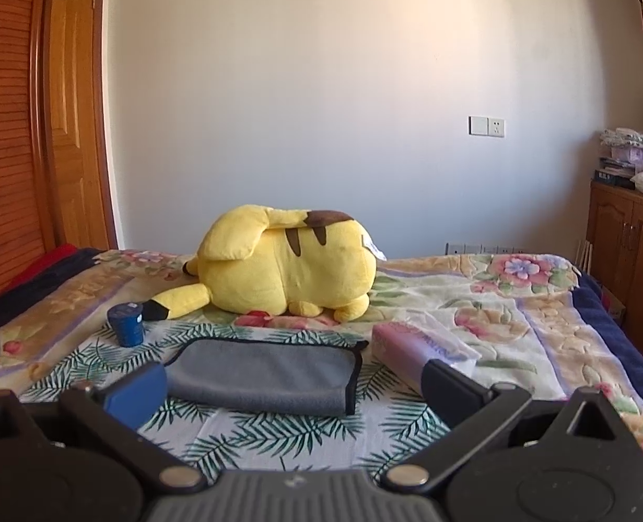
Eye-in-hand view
How far is the point at column 371, row 16 beyond the point at column 418, row 267 as seen from the camera? Answer: Subtracting the depth of the point at column 418, row 267 from that of the point at column 371, row 16 gives 0.47 m.
From the camera, how far is the point at column 182, row 205? Answer: The point at column 182, row 205 lies at roughly 1.90 m from the camera.
Quick one: depth of the point at column 436, row 40? Answer: Along the camera's viewing axis, the point at column 436, row 40 is 1.47 m out.
depth from camera for the point at column 596, row 195 Answer: From where the picture was taken, the point at column 596, row 195 is about 1.48 m away.
What's the spatial distance between the point at column 182, row 205 and the point at column 429, row 116? Answer: From the point at column 182, row 205 to the point at column 429, row 116 it is 1.28 m.
